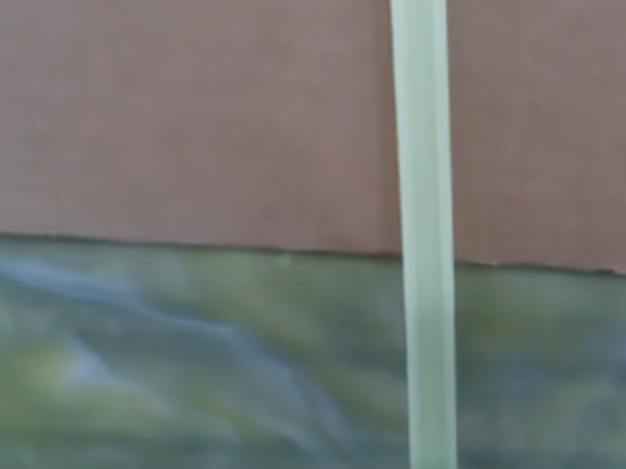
distance from camera to the surface at (91,380) ... 27 cm
distance from camera to the surface at (264,277) ... 24 cm
distance from camera to the surface at (526,350) ... 25 cm
distance from camera to the surface at (490,229) ... 21 cm
